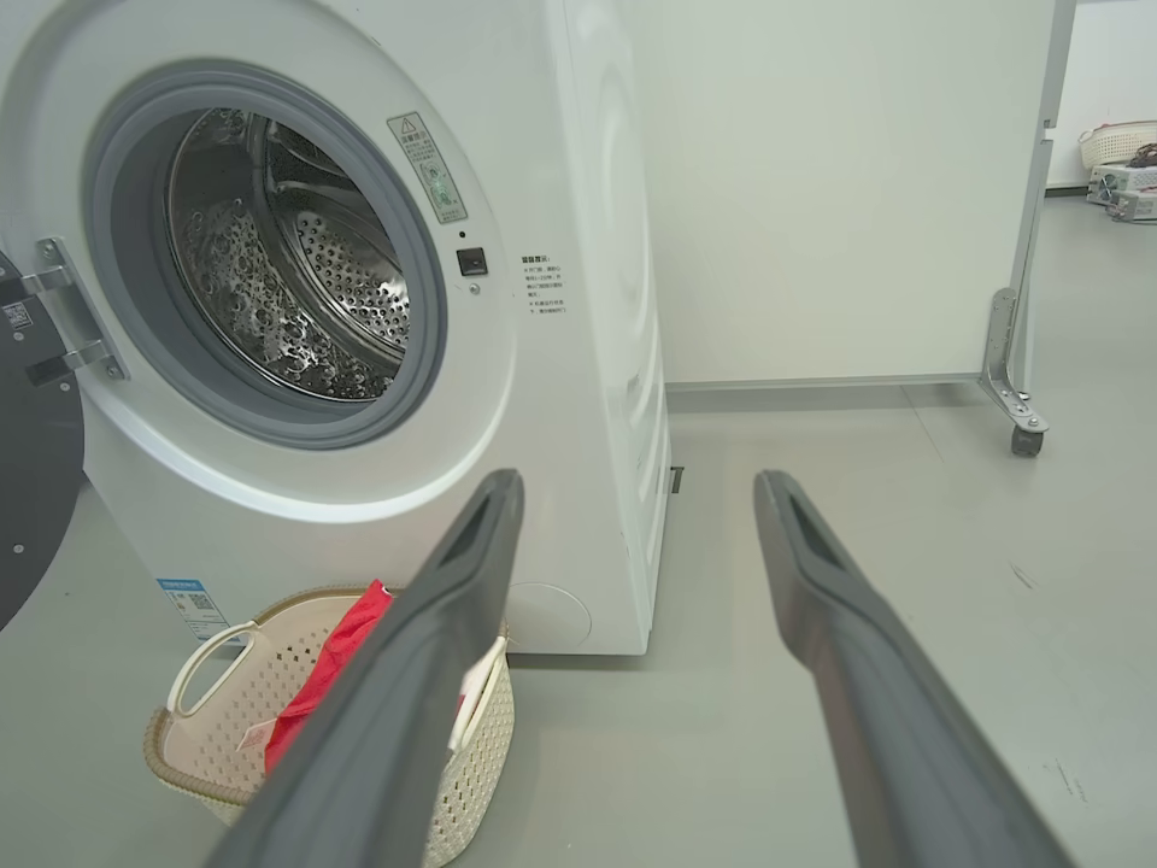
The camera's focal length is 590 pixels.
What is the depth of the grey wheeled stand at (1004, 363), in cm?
97.4
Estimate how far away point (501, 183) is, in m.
0.41
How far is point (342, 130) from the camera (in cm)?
42.2
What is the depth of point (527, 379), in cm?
48.6
